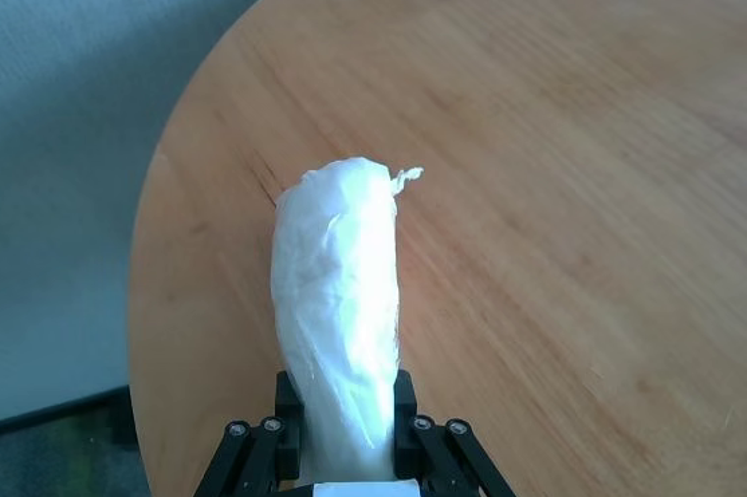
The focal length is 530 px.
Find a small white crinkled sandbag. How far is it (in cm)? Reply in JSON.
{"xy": [334, 284], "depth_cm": 16.2}
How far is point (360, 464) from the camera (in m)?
0.14
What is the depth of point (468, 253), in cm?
22.3
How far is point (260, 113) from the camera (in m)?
0.29
